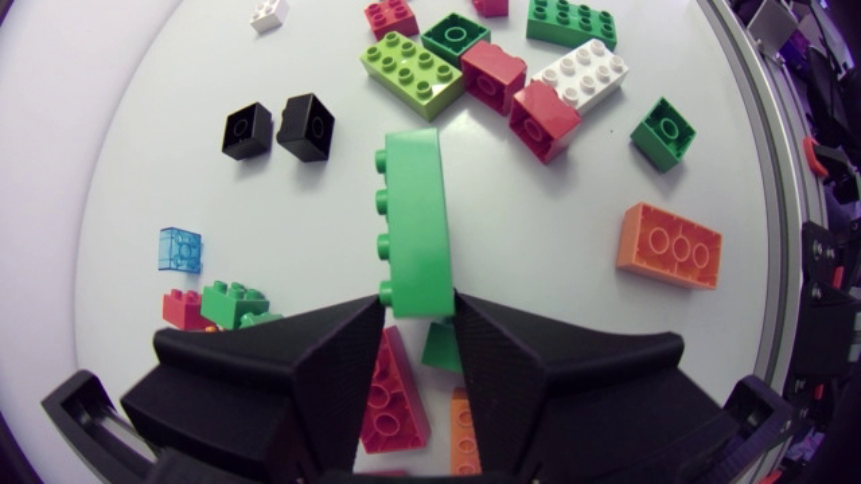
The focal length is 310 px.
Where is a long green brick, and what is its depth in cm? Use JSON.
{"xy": [415, 222], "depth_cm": 10.9}
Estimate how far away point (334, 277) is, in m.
0.17
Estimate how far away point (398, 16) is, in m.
0.18
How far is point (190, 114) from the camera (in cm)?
23.7
